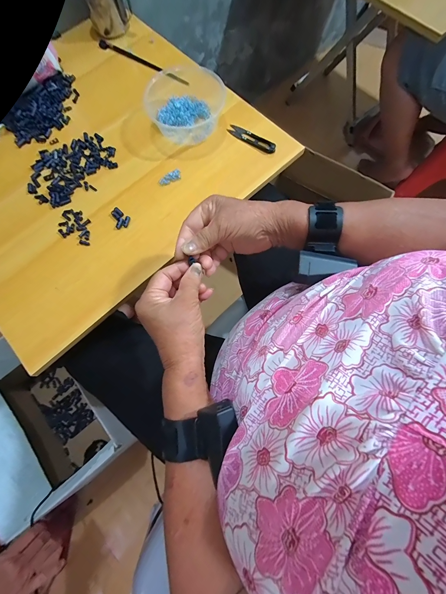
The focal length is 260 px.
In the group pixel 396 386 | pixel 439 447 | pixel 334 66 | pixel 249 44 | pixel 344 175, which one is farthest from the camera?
pixel 334 66

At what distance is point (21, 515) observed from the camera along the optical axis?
565mm

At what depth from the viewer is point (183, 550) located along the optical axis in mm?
212

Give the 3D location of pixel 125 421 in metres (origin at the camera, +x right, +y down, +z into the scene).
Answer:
(-0.159, 0.202, 0.419)

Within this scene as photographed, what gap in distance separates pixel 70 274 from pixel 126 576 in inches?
34.44

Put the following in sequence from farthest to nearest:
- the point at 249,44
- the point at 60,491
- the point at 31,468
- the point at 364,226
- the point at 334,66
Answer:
the point at 334,66
the point at 249,44
the point at 31,468
the point at 60,491
the point at 364,226

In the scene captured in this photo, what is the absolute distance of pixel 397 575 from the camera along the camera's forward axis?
0.357ft

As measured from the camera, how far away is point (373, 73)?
1120 millimetres

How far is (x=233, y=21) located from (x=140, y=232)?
2.874 ft

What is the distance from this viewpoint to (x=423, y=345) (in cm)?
15.9

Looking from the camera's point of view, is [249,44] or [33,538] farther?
[249,44]

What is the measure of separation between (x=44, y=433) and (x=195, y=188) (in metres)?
0.874

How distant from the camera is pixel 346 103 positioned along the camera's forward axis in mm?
1205

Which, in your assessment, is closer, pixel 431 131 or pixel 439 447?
pixel 439 447

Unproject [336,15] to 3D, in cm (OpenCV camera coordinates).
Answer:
(48.3, -119.7, 109.4)

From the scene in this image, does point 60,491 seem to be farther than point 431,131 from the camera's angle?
No

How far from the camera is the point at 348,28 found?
0.842 metres

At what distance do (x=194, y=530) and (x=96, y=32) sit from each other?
0.894m

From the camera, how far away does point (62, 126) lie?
20.06 inches

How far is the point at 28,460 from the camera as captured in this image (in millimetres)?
658

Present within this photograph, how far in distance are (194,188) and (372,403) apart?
43.1 cm

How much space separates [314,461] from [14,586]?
59.3 cm

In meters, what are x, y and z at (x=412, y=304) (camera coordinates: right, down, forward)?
(0.129, 0.005, 0.175)
